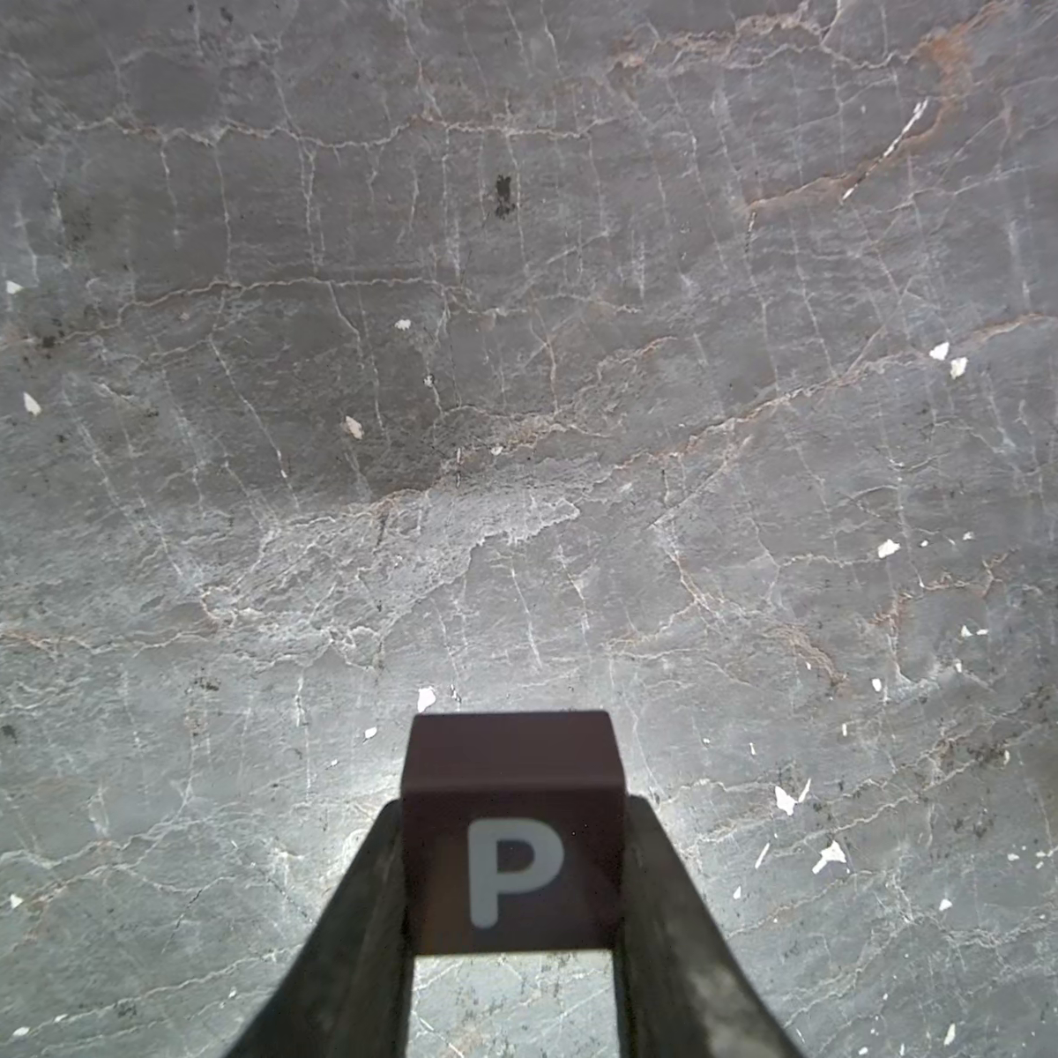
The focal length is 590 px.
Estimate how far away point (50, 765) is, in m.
0.146
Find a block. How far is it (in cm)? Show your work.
Pixel: (510, 780)
Edge pixels: (402, 835), (622, 829)
Apparent span = √((622 − 402)² + (835 − 829)²) = 220 px
Actual span ≈ 2.9 cm
Depth = focal length × actual span / apparent span = 590 × 2.9 / 220 = 7.8 cm
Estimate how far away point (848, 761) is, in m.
0.177
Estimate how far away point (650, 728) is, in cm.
16.7
